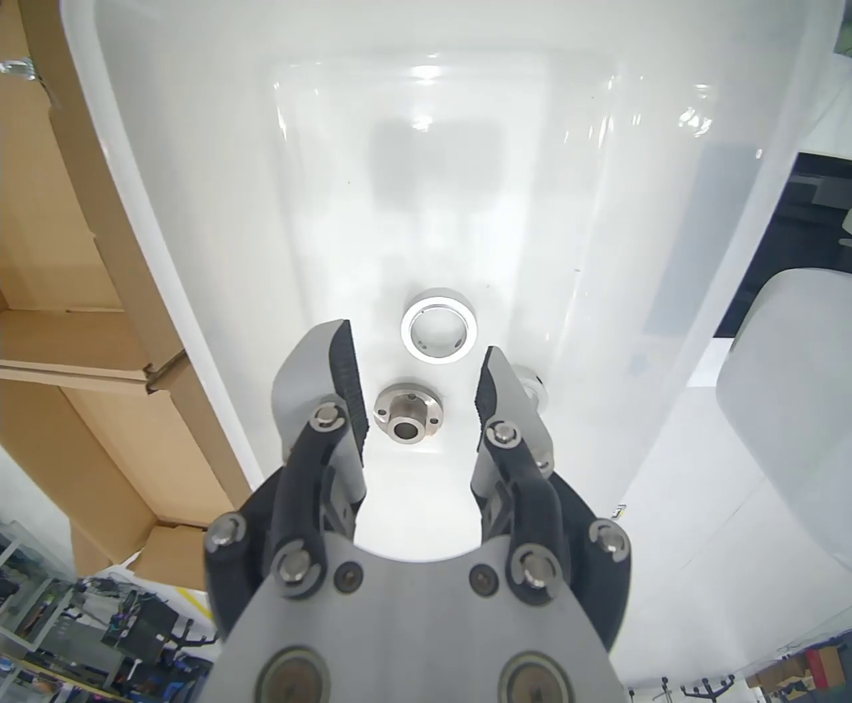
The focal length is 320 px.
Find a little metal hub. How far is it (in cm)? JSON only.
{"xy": [406, 416], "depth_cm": 23.5}
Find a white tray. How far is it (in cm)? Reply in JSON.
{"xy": [466, 166], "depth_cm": 16.6}
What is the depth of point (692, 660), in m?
2.501
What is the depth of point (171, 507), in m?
0.382
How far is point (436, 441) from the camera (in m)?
0.277
